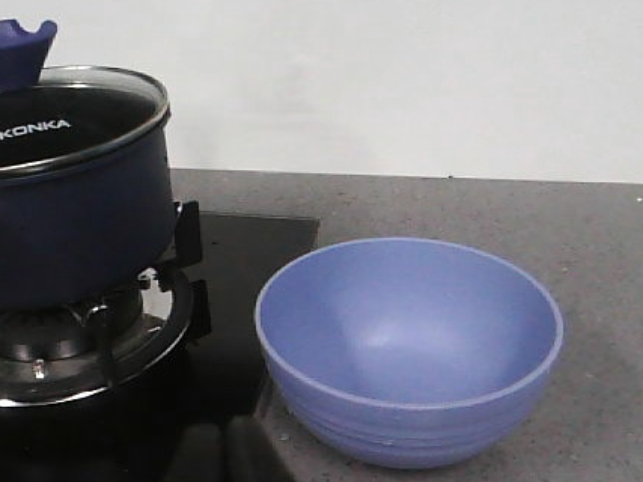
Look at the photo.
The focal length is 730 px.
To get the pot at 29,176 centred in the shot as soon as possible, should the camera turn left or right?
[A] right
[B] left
B
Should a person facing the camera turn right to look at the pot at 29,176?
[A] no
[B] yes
B
